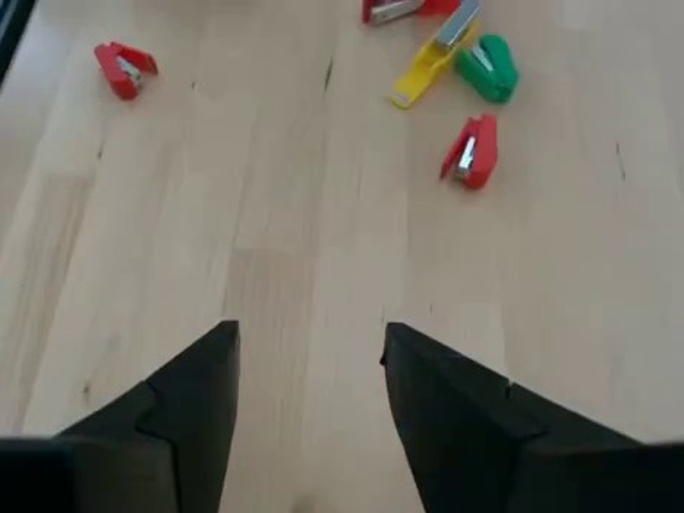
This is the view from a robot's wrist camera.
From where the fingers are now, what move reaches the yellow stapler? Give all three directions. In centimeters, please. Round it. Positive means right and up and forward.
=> 9, 7, 22
